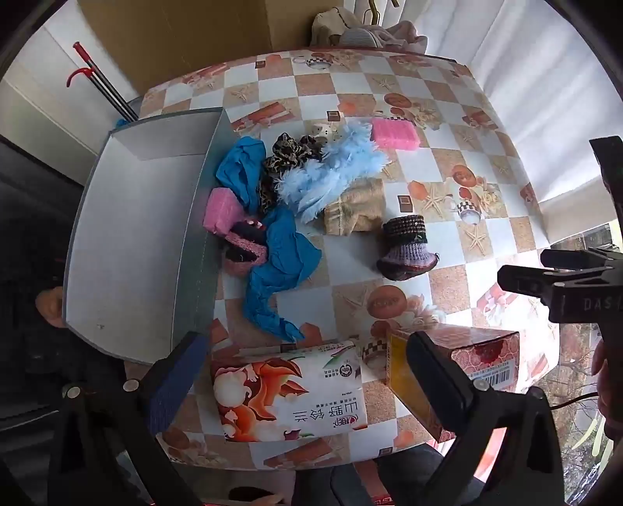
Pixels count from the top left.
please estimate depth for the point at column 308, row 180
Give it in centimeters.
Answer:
That's 25.5 centimeters.
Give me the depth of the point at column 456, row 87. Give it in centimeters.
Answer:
It's 38.1 centimeters away.
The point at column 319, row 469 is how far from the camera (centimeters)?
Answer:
22.3 centimeters, roughly.
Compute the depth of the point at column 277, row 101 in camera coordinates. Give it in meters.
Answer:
Approximately 0.358 meters.
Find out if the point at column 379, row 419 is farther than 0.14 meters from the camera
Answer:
Yep.
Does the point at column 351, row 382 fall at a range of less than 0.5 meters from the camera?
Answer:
Yep.
